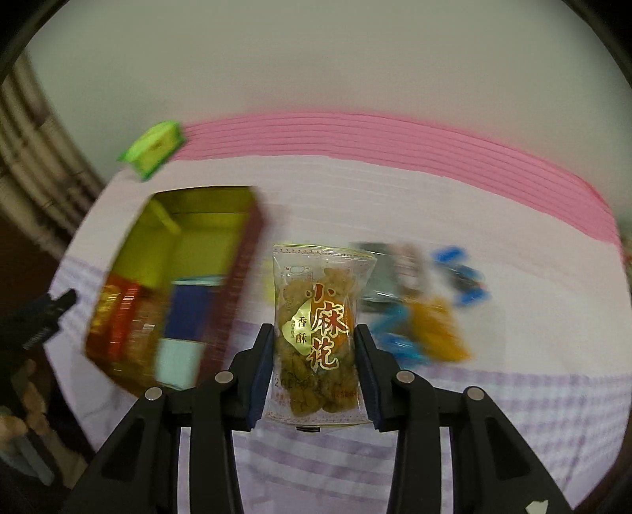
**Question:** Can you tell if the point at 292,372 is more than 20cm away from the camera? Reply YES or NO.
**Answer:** NO

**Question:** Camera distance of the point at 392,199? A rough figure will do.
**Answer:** approx. 28cm

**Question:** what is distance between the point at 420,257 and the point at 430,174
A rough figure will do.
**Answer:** approx. 14cm

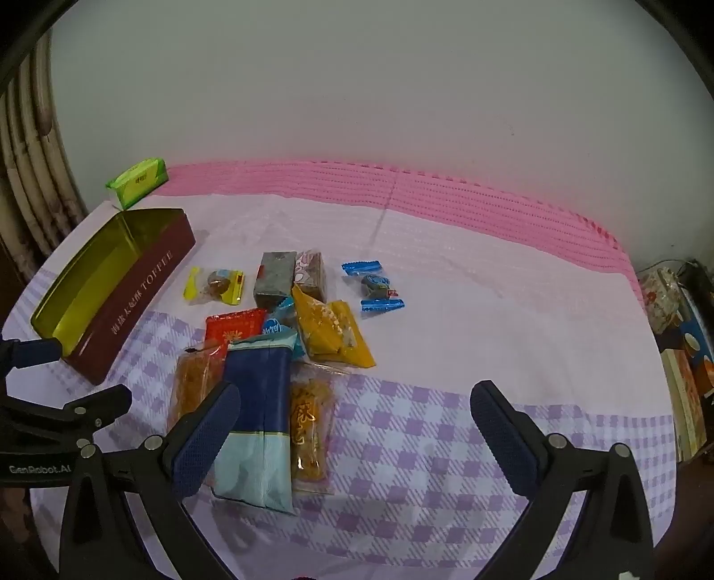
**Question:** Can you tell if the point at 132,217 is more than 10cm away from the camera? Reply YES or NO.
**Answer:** YES

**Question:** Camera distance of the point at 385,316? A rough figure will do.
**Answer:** approx. 25cm

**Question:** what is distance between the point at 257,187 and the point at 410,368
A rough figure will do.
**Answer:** approx. 38cm

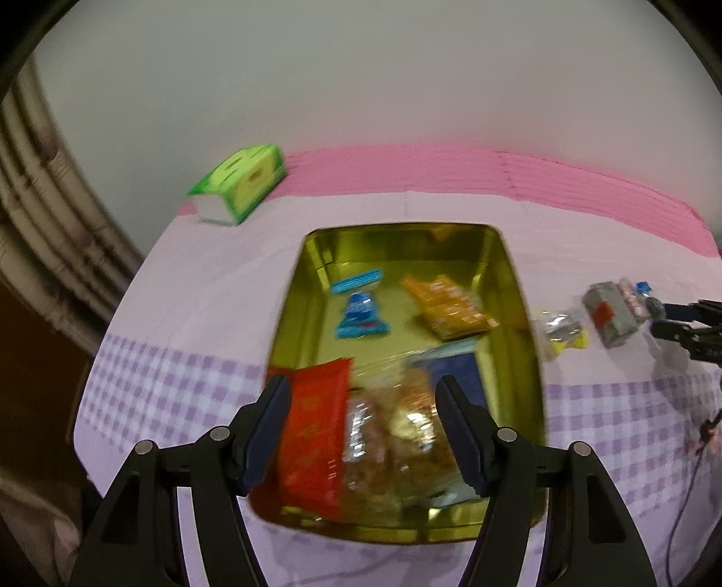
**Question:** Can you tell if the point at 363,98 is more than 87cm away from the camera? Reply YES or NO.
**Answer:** NO

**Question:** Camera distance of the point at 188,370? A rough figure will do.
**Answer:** approx. 24cm

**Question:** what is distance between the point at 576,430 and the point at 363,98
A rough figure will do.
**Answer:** approx. 51cm

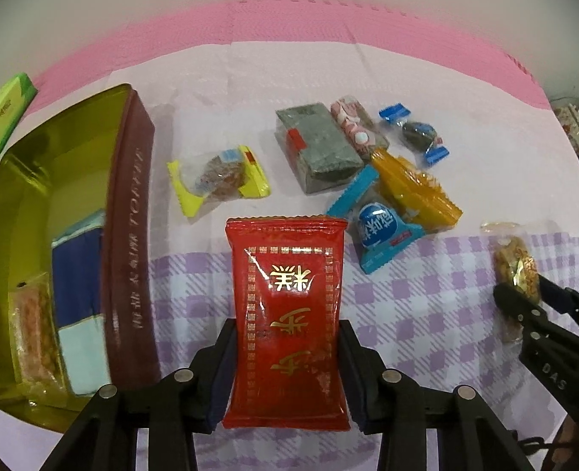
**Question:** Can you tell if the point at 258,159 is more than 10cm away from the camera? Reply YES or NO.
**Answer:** YES

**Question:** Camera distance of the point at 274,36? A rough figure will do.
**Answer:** approx. 25cm

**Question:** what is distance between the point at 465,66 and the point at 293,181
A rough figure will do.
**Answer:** approx. 36cm

